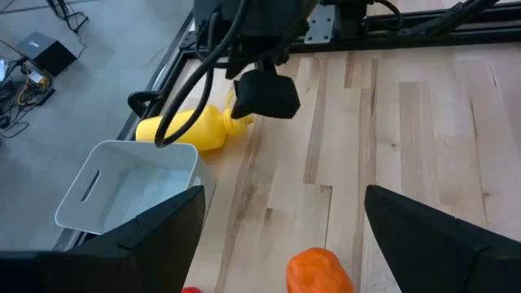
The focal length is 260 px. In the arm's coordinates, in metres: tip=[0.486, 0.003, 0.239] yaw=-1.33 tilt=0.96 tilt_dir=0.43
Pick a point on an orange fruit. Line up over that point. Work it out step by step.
Orange fruit: pixel (320, 269)
Where the gripper would land: (321, 269)
Error right in the image ≈ 0.000 m
Error up in the image ≈ 0.000 m
Image right, in the arm's axes = (cos(yaw), sin(yaw)) = (cos(-1.33), sin(-1.33)) = (0.238, -0.971)
Image up, in the arm's axes = (-sin(yaw), cos(yaw)) = (0.971, 0.238)
Move = error right · image right + error up · image up = 0.000 · (0.238, -0.971) + 0.000 · (0.971, 0.238) = (0.000, 0.000) m
Goal = tip + move = (0.486, 0.003) + (0.000, 0.000) = (0.486, 0.003) m
Length of the move = √(0.000² + 0.000²) = 0.000 m
Lined up to begin with (within 0.02 m)? 0.000 < 0.02, so yes
